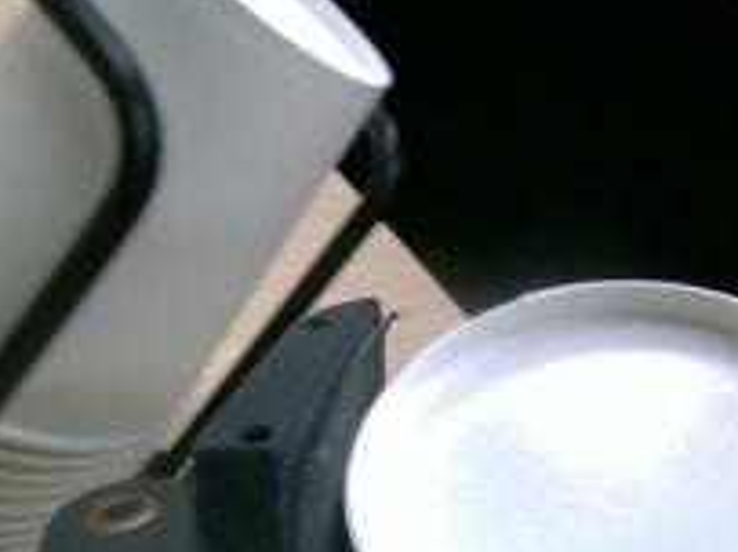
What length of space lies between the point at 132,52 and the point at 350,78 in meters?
0.036

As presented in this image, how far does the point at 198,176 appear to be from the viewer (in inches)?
5.64

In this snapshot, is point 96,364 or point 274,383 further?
point 96,364

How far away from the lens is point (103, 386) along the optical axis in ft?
0.533

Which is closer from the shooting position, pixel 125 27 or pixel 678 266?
pixel 125 27

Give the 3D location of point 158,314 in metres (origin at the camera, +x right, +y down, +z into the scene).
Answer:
(-0.038, 0.007, 0.158)

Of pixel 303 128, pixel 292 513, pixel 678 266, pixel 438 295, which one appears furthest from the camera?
pixel 678 266

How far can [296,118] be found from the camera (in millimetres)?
144

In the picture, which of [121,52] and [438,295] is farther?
[438,295]

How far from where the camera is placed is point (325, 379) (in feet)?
0.277

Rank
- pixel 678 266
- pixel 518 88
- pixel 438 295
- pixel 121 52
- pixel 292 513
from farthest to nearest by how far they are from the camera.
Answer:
1. pixel 518 88
2. pixel 678 266
3. pixel 438 295
4. pixel 121 52
5. pixel 292 513

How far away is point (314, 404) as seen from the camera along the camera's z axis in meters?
0.080

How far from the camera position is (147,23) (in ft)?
0.442

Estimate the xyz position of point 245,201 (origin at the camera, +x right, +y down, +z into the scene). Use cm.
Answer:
(-2.1, -1.3, 15.0)

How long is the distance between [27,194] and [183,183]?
0.082 ft

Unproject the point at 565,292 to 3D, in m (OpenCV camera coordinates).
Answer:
(0.025, 0.002, 0.096)

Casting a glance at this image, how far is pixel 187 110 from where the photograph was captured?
0.138 meters

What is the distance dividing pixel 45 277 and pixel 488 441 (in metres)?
0.082

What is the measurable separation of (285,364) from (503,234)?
107.6cm

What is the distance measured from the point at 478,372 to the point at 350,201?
0.455 metres

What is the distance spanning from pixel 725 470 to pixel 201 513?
0.051m

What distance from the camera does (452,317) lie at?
1.656ft

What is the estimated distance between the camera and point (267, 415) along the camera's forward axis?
78 mm
